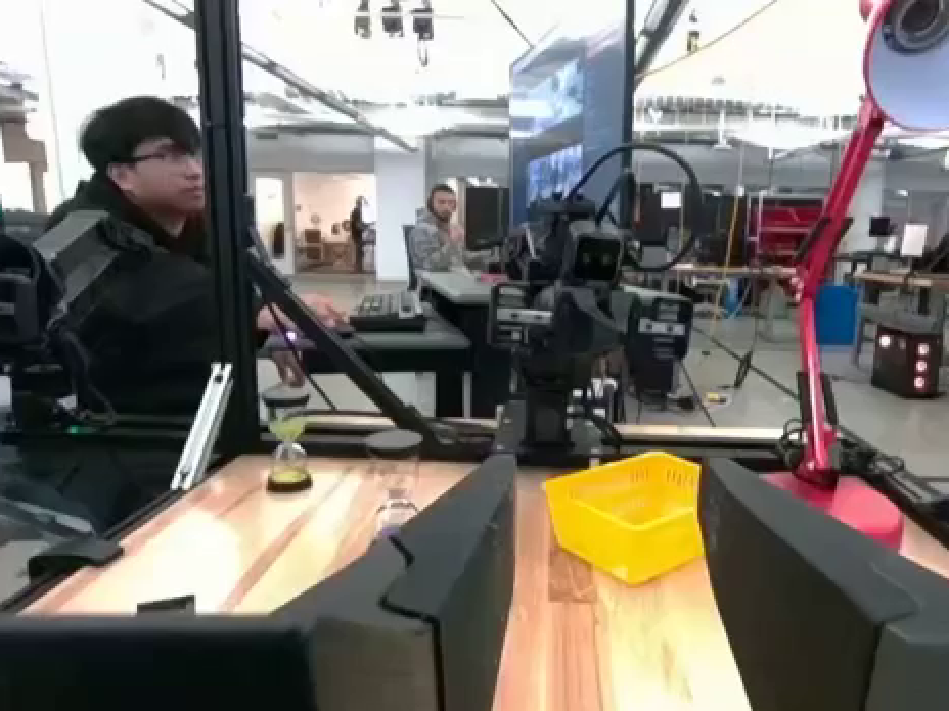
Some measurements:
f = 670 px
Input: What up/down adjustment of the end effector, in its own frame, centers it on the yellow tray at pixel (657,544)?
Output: down by 25.5 cm
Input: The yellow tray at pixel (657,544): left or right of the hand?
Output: right
